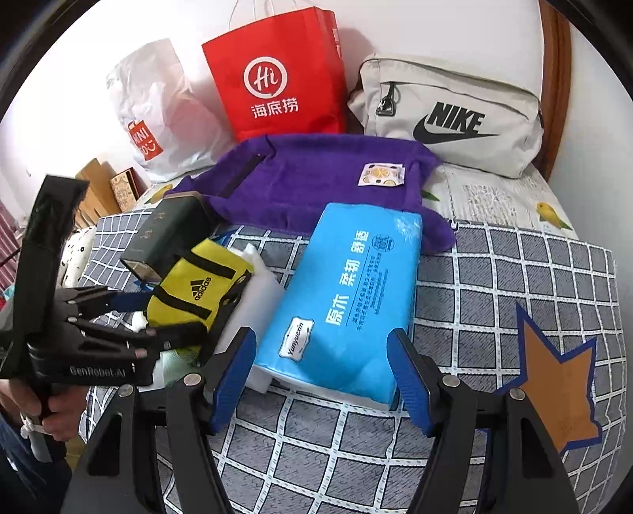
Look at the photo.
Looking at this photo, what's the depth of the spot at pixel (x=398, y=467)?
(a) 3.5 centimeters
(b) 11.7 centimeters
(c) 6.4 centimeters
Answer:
b
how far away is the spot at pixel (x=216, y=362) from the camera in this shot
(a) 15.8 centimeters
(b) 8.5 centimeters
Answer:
b
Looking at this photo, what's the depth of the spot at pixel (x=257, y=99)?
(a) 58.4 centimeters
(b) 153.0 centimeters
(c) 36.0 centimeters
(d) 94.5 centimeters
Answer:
c
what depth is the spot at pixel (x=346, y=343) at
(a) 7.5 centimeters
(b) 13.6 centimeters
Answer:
b
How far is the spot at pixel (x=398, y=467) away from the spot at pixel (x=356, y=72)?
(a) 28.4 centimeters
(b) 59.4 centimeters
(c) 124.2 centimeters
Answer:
b
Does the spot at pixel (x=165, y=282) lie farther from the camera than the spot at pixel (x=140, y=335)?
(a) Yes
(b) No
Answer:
a
